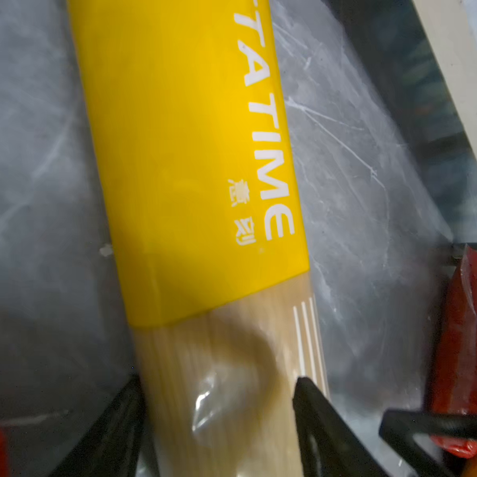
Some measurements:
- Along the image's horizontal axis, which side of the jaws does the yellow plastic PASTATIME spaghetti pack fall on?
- Left
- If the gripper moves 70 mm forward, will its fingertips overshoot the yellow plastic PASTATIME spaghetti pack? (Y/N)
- Y
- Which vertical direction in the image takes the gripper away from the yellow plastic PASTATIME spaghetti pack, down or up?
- Down
